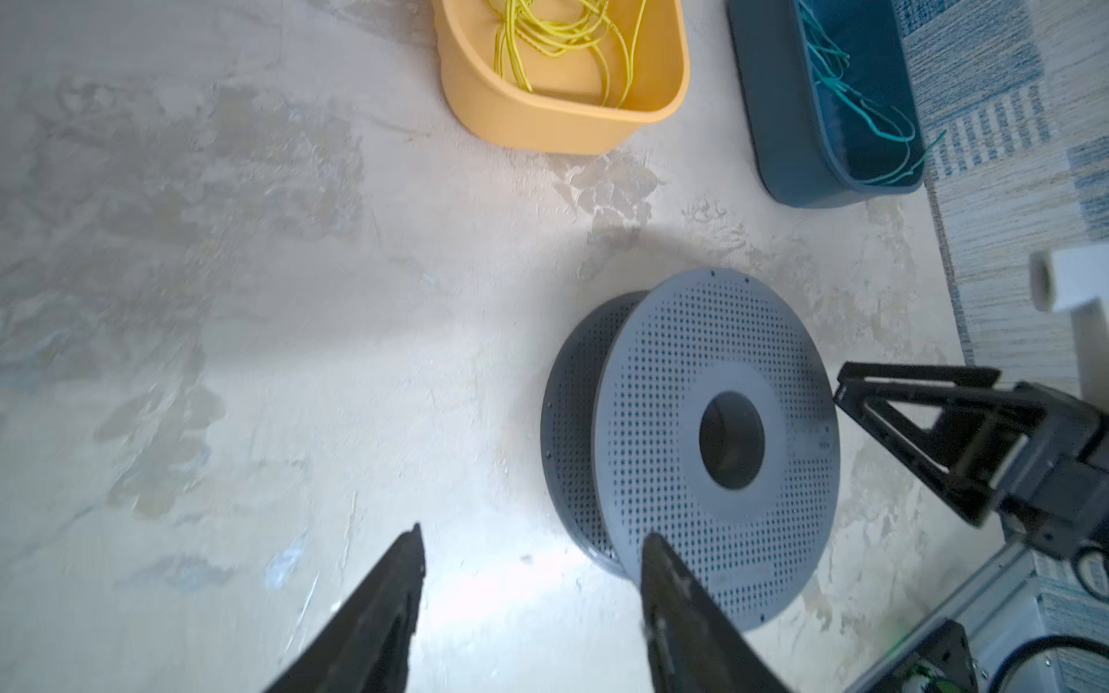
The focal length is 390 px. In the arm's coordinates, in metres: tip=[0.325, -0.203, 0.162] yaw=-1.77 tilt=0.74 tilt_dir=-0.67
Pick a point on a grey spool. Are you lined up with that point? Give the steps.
Grey spool: pixel (579, 364)
Going straight down, the gripper lands at: (432, 474)
Error right in the picture ≈ 0.098 m
Error up in the picture ≈ 0.064 m
Picture right, in the arm's axes = (cos(yaw), sin(yaw)) = (cos(-1.77), sin(-1.77)) = (-0.198, -0.980)
Picture up, in the arm's axes = (-sin(yaw), cos(yaw)) = (0.980, -0.198)
Move = error right × picture right + error up × picture up = 0.098 × (-0.198, -0.980) + 0.064 × (0.980, -0.198) = (0.043, -0.109) m
New position = tip + move = (0.325, -0.203) + (0.043, -0.109) = (0.368, -0.312) m
Length of the move = √(0.043² + (-0.109)²) = 0.117 m
Lined up (within 0.02 m)? 0.117 ≥ 0.02, so no
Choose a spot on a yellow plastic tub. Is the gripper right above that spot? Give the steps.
Yellow plastic tub: pixel (556, 119)
Going straight down, the gripper lands at: (432, 474)
Error right in the picture ≈ 0.054 m
Error up in the picture ≈ 0.188 m
Picture right, in the arm's axes = (cos(yaw), sin(yaw)) = (cos(-1.77), sin(-1.77)) = (-0.198, -0.980)
Picture up, in the arm's axes = (-sin(yaw), cos(yaw)) = (0.980, -0.198)
Move = error right × picture right + error up × picture up = 0.054 × (-0.198, -0.980) + 0.188 × (0.980, -0.198) = (0.174, -0.090) m
New position = tip + move = (0.325, -0.203) + (0.174, -0.090) = (0.499, -0.293) m
Length of the move = √(0.174² + (-0.090)²) = 0.196 m
Lined up (within 0.02 m)? 0.196 ≥ 0.02, so no
